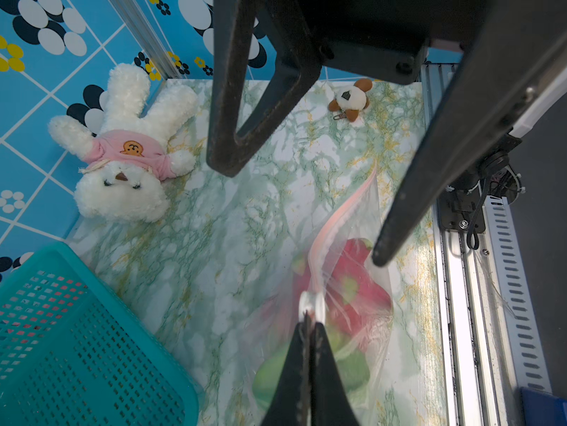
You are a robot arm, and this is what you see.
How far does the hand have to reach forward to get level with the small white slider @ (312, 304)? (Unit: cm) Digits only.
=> 1.0
